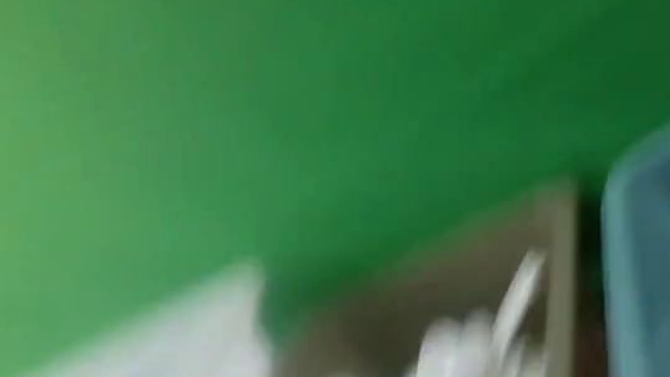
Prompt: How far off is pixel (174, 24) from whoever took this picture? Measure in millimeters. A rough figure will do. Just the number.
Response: 631

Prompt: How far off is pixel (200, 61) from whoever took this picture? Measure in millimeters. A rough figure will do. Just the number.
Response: 640

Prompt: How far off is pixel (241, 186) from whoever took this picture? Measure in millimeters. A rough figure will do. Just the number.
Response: 680

